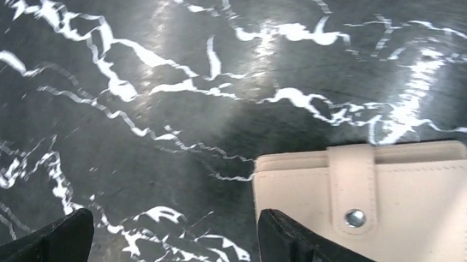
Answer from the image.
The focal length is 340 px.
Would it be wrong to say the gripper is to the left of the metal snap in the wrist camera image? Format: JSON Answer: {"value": "no"}
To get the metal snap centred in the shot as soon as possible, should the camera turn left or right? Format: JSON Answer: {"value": "right"}
